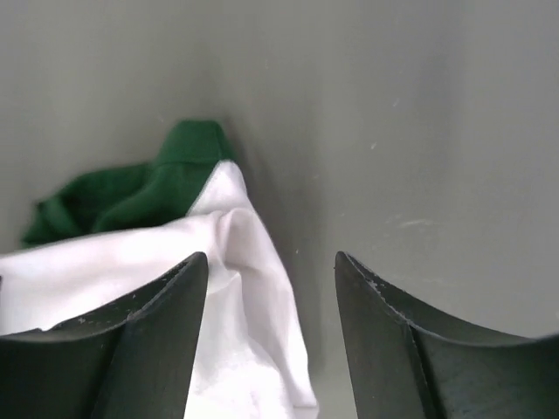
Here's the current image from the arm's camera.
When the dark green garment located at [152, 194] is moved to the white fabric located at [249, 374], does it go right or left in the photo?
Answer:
right
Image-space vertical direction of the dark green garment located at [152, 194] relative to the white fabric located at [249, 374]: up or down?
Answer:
up
